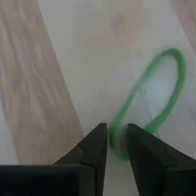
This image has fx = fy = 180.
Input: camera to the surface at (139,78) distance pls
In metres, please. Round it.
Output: 0.11 m.
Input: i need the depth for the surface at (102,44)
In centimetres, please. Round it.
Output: 12 cm.
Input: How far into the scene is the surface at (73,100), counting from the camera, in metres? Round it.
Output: 0.11 m.
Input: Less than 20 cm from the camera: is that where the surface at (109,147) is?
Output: Yes.
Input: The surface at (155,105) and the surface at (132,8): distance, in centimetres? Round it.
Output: 7 cm.
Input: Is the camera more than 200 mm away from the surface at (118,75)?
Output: No.
